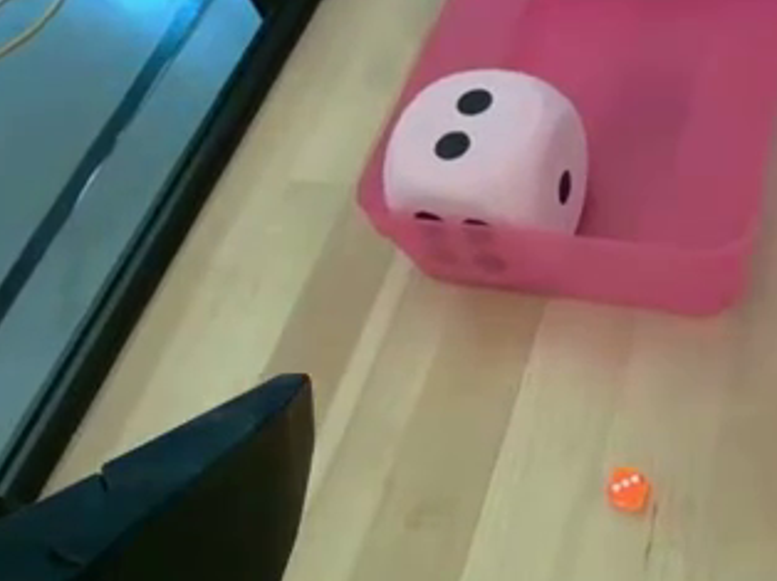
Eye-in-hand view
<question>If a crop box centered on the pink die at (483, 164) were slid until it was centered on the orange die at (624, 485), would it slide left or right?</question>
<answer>Right.</answer>
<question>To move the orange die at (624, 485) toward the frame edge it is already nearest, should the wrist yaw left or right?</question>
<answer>Left.</answer>
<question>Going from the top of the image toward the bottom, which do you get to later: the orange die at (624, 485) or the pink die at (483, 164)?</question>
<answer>The orange die.</answer>
